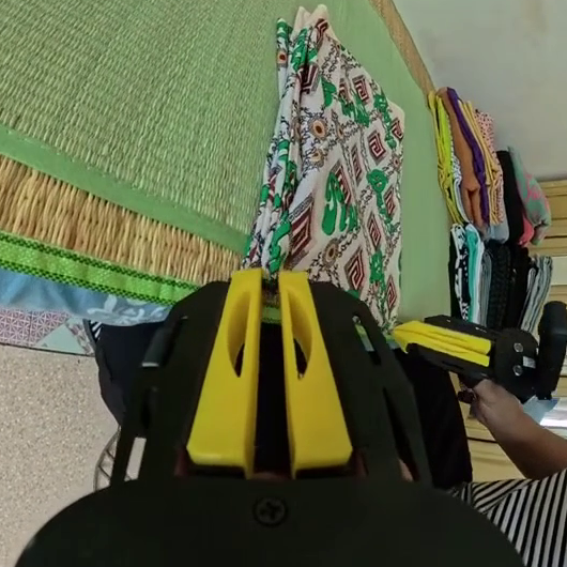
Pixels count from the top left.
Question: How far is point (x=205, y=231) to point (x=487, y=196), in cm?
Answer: 114.1 centimeters

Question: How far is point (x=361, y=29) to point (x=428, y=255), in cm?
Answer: 59.2 centimeters

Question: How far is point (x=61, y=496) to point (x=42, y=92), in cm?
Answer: 99.7 centimeters

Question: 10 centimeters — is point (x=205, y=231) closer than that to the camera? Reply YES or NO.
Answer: NO

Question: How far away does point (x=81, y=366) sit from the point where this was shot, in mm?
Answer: 697 millimeters

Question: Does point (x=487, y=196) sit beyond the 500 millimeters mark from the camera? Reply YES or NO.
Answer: YES

